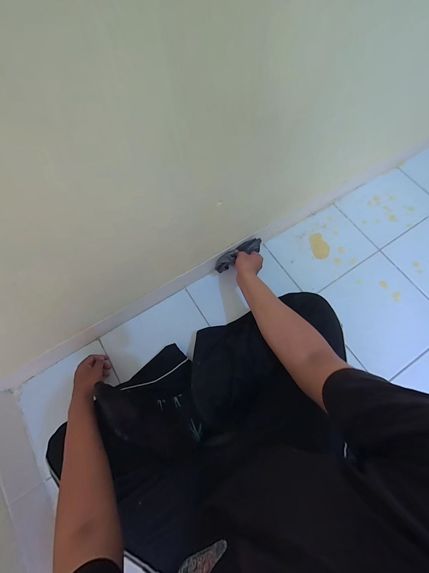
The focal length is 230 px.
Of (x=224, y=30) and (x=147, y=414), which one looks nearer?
(x=147, y=414)

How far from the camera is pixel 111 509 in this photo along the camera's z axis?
1.236 ft

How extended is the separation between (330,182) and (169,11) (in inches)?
29.55

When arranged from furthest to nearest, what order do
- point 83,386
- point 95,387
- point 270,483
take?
point 83,386
point 95,387
point 270,483

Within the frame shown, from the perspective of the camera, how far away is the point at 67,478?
0.392 metres

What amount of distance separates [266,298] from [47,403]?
0.672m

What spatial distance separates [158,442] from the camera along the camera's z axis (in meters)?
0.472

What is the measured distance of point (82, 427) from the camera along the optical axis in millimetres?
460

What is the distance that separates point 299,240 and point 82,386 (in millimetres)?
745

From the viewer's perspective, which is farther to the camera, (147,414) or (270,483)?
(147,414)

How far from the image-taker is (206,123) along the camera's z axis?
81.9 centimetres

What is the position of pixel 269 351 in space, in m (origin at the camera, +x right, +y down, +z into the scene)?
(0.118, 0.141, 0.491)

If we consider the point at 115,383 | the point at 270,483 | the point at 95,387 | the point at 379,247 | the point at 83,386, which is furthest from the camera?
the point at 379,247

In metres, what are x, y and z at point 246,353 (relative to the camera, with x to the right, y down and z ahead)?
(0.074, 0.152, 0.515)

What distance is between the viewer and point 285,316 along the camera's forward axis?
0.483 m

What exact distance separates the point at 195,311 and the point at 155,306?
0.125 meters

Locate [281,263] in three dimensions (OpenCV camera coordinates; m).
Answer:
(0.217, -0.074, 0.739)

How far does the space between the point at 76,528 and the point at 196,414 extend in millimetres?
245

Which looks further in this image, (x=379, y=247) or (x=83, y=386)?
(x=379, y=247)

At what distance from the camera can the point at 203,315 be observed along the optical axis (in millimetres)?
695

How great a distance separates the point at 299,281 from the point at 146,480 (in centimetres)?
62.4

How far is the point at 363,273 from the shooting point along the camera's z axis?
709mm

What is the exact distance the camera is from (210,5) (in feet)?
2.344
